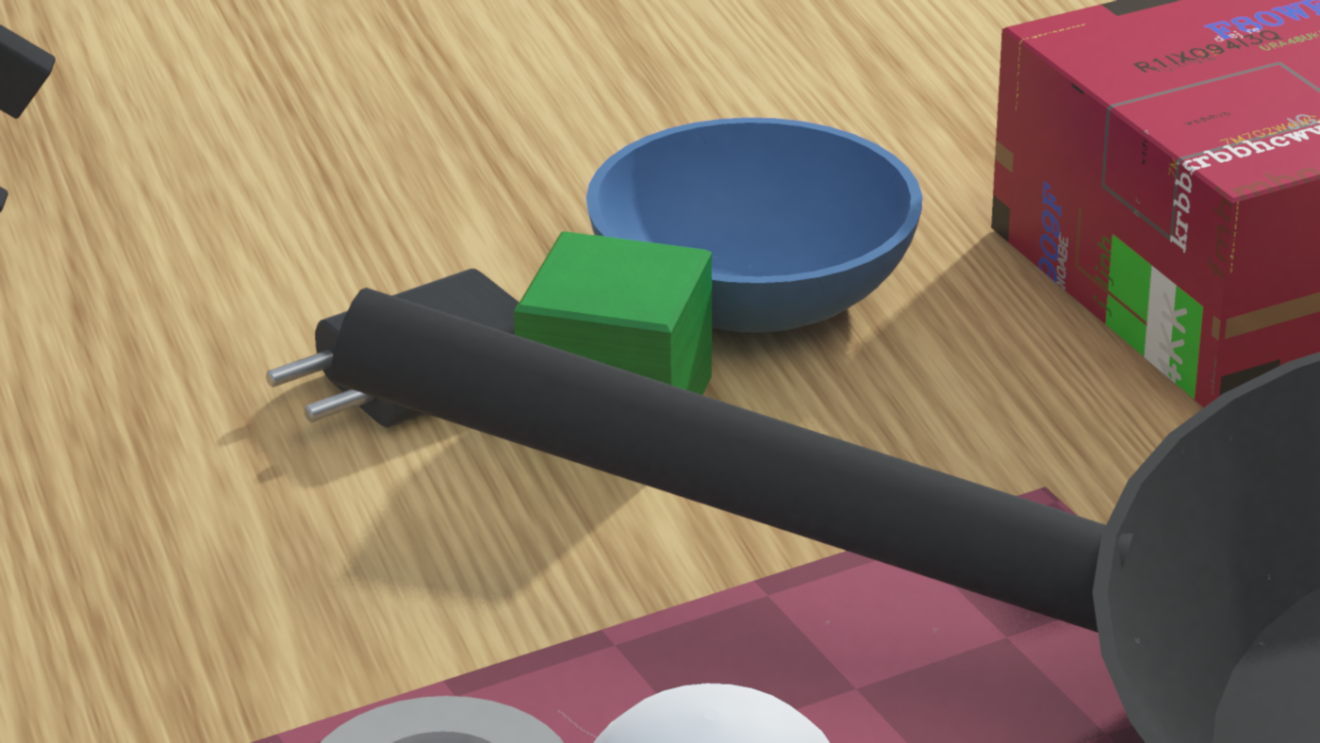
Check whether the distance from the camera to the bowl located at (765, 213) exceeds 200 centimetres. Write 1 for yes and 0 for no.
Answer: 0
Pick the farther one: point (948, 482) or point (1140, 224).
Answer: point (1140, 224)
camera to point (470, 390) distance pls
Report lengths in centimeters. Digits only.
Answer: 70.2
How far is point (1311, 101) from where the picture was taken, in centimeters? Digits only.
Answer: 81.8
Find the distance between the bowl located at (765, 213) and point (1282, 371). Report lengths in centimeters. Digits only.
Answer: 18.3
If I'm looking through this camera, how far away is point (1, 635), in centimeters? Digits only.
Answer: 73.7
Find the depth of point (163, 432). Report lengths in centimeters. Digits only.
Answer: 80.6
